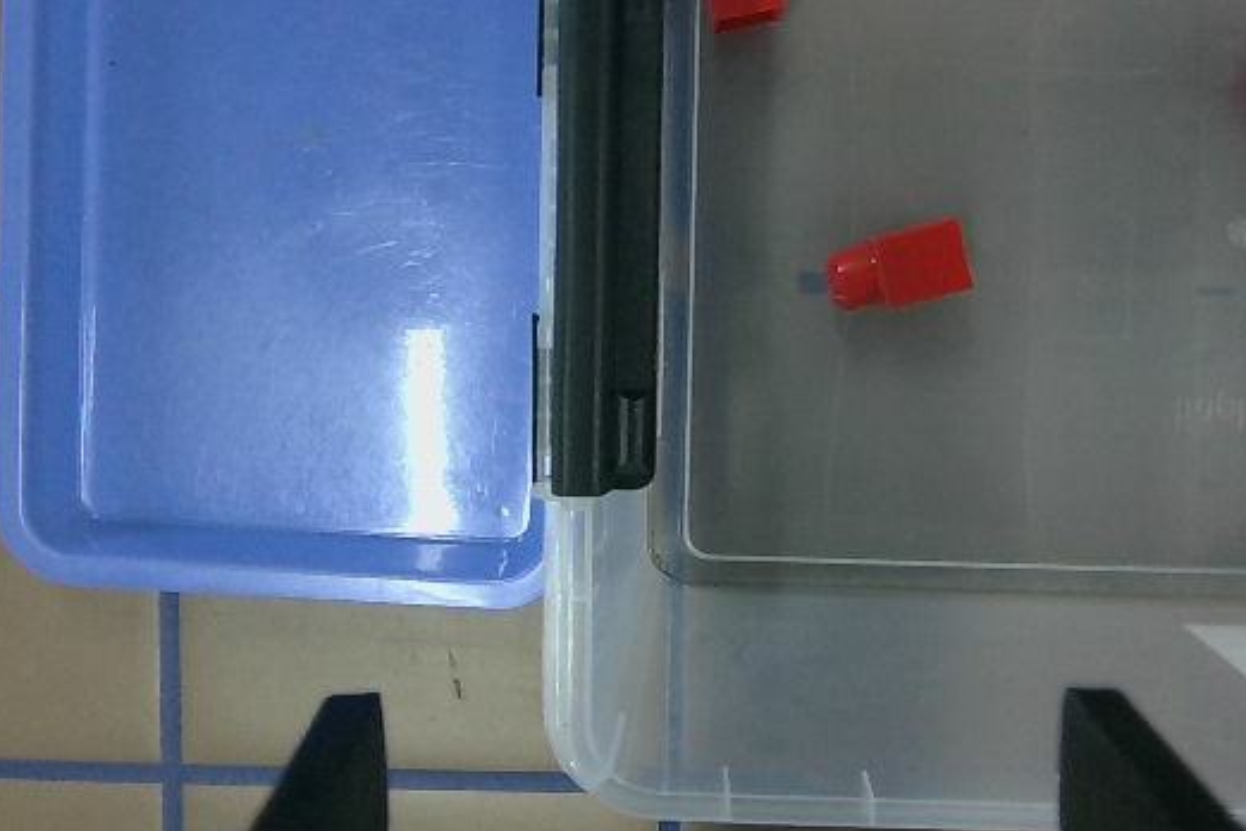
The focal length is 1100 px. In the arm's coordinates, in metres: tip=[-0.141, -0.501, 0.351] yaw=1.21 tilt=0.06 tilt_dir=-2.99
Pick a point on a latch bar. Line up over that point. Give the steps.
Latch bar: at (595, 204)
Spot straight below the gripper: (695, 392)
Offset right in the picture ≈ -0.032 m
Offset up in the picture ≈ 0.081 m
Picture right, in the arm's axes = (cos(yaw), sin(yaw)) = (cos(1.21), sin(1.21)) = (0.353, 0.936)
Picture up, in the arm's axes = (-sin(yaw), cos(yaw)) = (-0.936, 0.353)
Move = offset right * picture right + offset up * picture up = -0.032 * (0.353, 0.936) + 0.081 * (-0.936, 0.353) = (-0.087, -0.001) m
Goal = tip + move = (-0.141, -0.501) + (-0.087, -0.001) = (-0.228, -0.502) m
Length of the move = sqrt((-0.087)^2 + (-0.001)^2) = 0.087 m
Lined up to begin with (within 0.02 m)? 0.087 >= 0.02, so no
